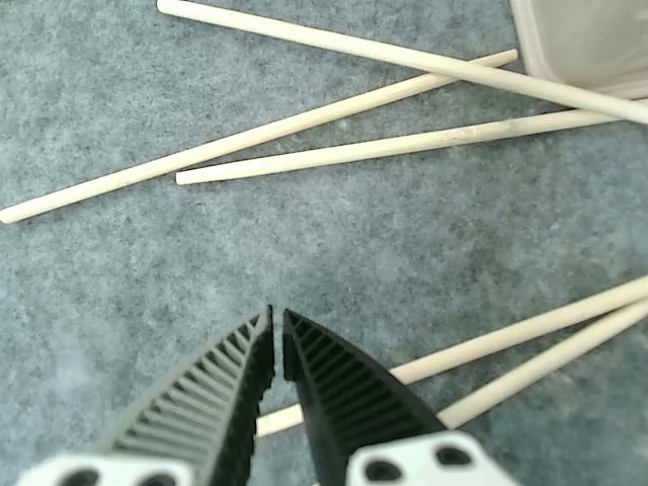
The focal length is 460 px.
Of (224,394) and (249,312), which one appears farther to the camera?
(249,312)

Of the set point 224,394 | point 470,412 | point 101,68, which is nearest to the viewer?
point 224,394

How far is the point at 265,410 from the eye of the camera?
0.151 meters

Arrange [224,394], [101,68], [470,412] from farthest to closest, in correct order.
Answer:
[101,68], [470,412], [224,394]

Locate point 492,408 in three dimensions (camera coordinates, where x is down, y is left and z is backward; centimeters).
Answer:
(5.2, -5.4, -14.6)

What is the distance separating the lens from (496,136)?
15.8cm

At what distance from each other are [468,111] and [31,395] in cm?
18.2

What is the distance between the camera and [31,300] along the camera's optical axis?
0.539 ft

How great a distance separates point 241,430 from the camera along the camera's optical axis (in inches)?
3.53

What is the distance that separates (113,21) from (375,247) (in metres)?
0.135

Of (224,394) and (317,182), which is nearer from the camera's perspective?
(224,394)

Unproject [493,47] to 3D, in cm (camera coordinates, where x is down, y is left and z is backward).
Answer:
(-7.0, -6.1, -16.4)

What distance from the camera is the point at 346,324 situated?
153 millimetres

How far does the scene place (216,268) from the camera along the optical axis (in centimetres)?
16.0

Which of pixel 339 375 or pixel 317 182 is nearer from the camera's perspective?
pixel 339 375

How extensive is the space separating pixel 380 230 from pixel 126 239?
0.091 metres

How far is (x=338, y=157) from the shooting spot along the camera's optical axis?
16.0 centimetres

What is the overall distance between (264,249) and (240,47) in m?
0.078

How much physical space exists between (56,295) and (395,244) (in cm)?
12.2

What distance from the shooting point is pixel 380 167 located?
16.1cm

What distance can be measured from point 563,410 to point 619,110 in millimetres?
102

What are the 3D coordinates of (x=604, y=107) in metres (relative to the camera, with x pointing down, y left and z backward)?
(-0.047, -0.097, -0.157)

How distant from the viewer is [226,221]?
16.2 centimetres
